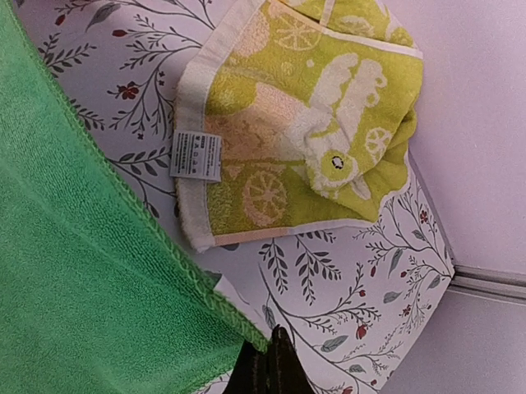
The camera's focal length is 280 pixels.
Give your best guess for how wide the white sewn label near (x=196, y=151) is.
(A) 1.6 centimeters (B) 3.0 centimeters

(B) 3.0 centimeters

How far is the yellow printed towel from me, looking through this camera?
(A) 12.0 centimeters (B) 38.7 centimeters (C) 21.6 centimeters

(C) 21.6 centimeters

